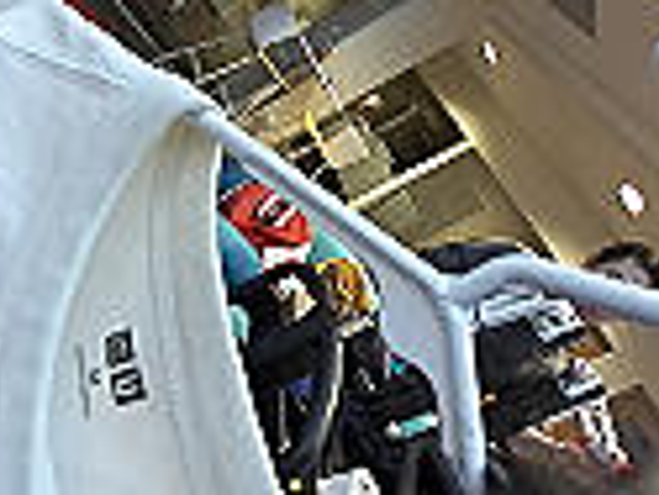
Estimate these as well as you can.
nearer the camera? the spot at pixel <276, 371> or the spot at pixel <398, 418>
Tell me briefly.
The nearer one is the spot at pixel <276, 371>.
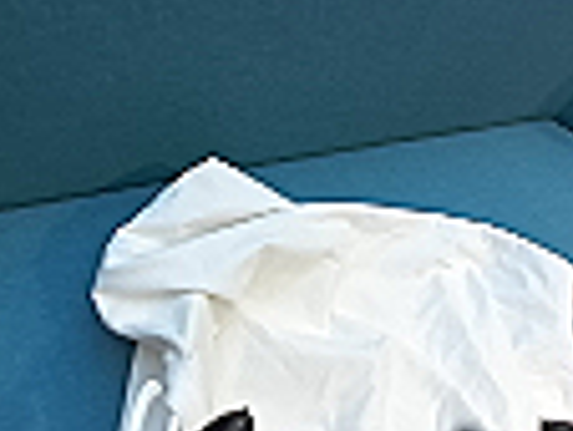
nearer the camera? the shirt at <357, 327> or the spot at pixel <12, 392>
Tell me briefly.
The nearer one is the spot at pixel <12, 392>.
